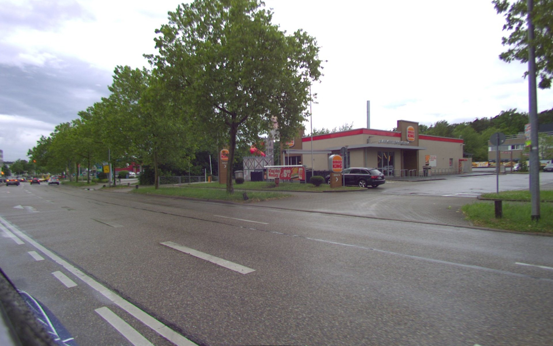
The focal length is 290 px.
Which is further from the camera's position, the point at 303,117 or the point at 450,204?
the point at 303,117

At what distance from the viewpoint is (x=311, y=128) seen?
2255cm

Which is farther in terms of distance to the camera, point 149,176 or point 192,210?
point 149,176

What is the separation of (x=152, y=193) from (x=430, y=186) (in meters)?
22.7

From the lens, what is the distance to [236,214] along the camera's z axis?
1143 cm

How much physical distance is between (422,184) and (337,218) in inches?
660

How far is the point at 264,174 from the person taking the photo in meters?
32.8

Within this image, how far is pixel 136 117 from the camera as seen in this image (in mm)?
27050

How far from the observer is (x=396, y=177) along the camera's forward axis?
32037mm

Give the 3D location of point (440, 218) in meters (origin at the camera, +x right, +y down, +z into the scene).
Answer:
(5.57, 1.48, 9.51)

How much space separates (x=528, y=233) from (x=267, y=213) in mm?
8064

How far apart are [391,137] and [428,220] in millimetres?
25809

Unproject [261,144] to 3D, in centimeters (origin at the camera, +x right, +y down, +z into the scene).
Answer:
(-74, -194, 2066)

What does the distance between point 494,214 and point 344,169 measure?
1079cm

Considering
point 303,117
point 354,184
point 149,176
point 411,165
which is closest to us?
point 303,117

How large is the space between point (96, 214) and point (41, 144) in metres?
68.9

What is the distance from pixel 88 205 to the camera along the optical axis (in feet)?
53.1

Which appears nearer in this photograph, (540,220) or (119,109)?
(540,220)

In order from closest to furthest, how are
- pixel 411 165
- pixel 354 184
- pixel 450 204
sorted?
pixel 450 204 → pixel 354 184 → pixel 411 165

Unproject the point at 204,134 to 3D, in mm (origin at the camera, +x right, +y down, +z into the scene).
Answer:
(-4978, -2671, 21194)

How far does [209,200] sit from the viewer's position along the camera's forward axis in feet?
58.6

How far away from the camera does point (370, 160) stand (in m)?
30.5

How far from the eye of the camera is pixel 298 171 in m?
23.3
